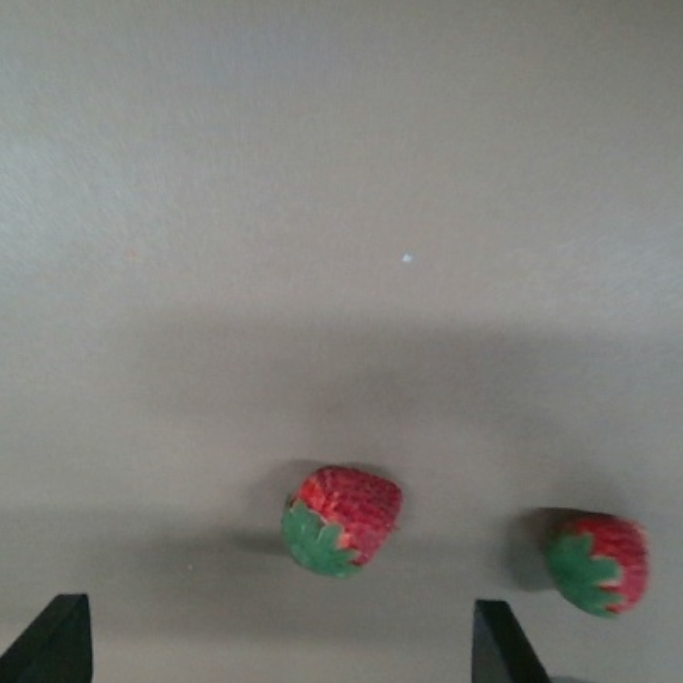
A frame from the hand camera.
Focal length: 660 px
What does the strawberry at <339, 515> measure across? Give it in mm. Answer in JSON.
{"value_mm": 31}

